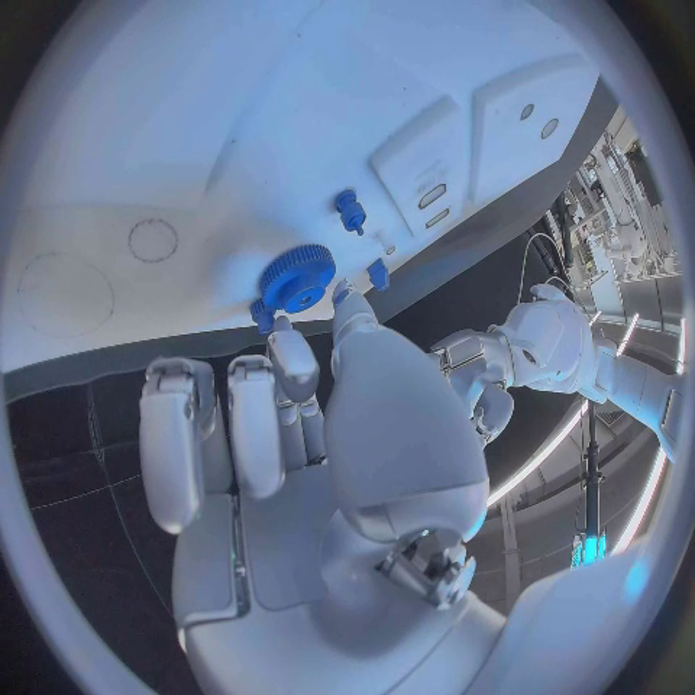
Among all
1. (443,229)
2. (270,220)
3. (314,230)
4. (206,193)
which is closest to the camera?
(206,193)

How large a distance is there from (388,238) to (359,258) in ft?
0.123

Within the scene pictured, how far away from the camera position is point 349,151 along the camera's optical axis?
0.076m

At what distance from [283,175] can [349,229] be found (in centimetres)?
4.6

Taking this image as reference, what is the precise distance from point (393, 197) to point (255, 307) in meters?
0.124

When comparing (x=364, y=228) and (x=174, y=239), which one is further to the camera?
(x=364, y=228)

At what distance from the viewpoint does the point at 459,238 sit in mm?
245

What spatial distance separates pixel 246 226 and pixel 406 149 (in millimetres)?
88

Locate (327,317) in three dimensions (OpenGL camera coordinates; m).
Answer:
(-0.020, 0.036, -0.306)

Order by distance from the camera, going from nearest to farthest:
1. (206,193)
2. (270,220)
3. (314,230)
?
(206,193)
(270,220)
(314,230)

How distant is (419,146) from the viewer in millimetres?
77

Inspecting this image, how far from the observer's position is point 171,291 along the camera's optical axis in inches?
3.52

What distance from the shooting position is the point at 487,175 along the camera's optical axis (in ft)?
0.364

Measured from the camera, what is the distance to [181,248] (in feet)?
0.236

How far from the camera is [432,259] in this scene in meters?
0.285

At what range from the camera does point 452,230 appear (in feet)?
0.690

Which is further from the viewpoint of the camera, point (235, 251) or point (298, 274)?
point (298, 274)

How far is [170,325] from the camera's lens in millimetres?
113

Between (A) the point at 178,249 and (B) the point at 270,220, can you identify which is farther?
(B) the point at 270,220

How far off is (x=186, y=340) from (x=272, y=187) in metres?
0.143

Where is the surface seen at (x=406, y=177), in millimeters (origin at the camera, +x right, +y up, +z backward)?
(38, 80, -95)

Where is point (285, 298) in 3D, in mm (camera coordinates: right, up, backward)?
(-40, 28, -137)

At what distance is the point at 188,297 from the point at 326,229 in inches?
3.91
